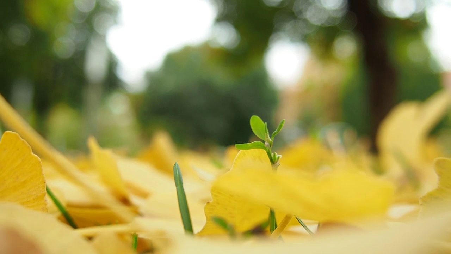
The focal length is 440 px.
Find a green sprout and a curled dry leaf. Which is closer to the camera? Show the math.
Green sprout: pixel (272, 156), depth ≈ 19.3 cm
Curled dry leaf: pixel (308, 192), depth ≈ 14.0 cm
Comparison: 14.0 < 19.3
Closer: curled dry leaf
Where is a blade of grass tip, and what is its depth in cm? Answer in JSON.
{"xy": [183, 199], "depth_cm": 19.1}
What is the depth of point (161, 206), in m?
0.23
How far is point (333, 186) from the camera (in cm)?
13.7
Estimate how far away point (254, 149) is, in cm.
18.8
